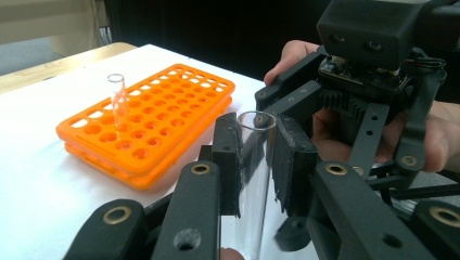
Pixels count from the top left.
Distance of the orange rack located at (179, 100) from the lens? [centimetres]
33.7cm
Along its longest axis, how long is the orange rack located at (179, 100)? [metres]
0.232m
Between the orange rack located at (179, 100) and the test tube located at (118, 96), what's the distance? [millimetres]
108mm
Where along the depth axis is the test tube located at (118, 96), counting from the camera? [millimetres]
237mm
